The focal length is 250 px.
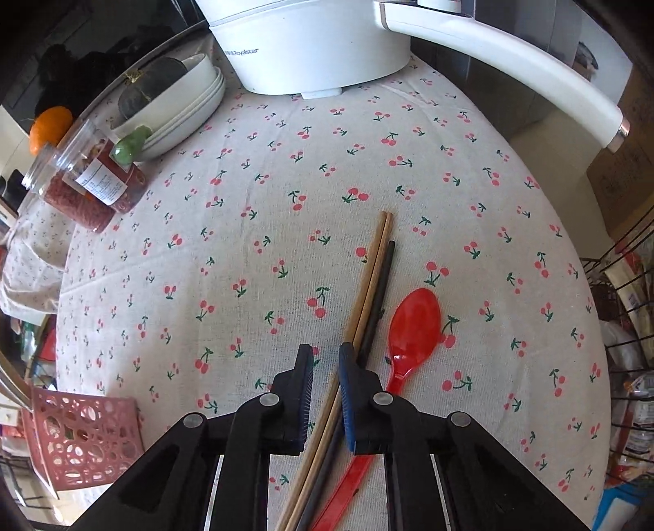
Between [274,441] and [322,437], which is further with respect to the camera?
[322,437]

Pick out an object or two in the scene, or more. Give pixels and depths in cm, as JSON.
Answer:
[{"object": "table", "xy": [245, 245], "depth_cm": 16.7}]

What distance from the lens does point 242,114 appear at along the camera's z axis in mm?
222

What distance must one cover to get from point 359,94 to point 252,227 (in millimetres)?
179

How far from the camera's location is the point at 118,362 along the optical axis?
159 millimetres

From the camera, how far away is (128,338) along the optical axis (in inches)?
6.45

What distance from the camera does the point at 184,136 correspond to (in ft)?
0.710

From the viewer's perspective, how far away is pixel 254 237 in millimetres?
168

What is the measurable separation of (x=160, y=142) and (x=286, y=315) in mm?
246

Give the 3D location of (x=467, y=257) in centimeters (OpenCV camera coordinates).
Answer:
(8.4, -1.9, 13.7)

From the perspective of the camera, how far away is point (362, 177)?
0.167 metres

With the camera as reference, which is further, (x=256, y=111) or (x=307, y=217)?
(x=256, y=111)

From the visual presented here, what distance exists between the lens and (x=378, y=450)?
6.1cm

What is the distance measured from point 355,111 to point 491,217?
15.4 centimetres

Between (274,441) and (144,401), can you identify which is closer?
(274,441)

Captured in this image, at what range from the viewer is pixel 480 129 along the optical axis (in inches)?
6.48

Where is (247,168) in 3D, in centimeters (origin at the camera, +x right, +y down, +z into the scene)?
(-7.0, -10.2, 19.1)

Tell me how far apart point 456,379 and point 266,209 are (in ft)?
0.542
